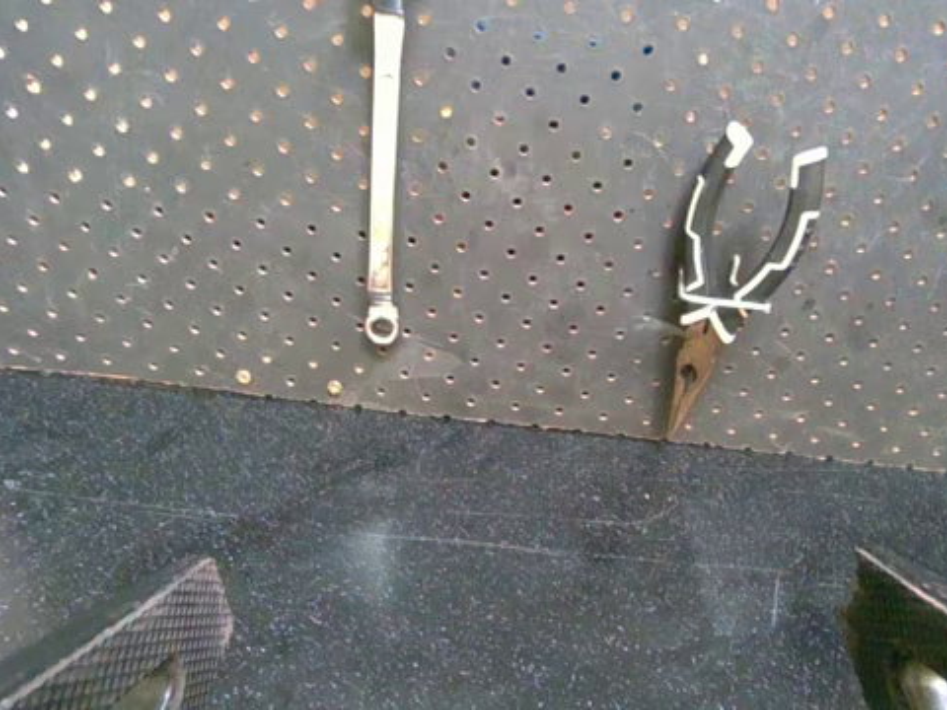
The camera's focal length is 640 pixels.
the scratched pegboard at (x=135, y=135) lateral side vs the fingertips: Left
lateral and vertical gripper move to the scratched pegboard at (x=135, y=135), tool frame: 0.207 m to the left, then 0.032 m up
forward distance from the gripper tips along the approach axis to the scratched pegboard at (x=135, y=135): 0.247 m
